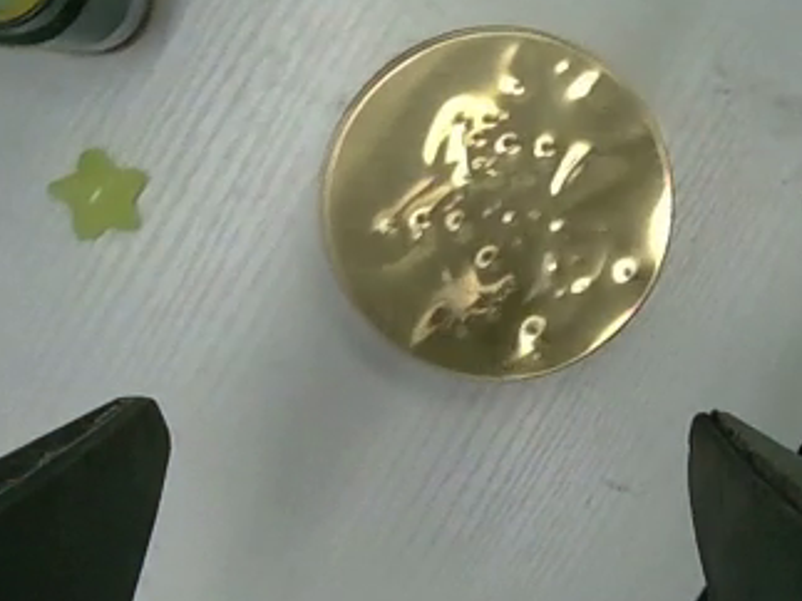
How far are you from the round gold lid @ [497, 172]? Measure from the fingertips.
Around 9.5 cm, I'd say.
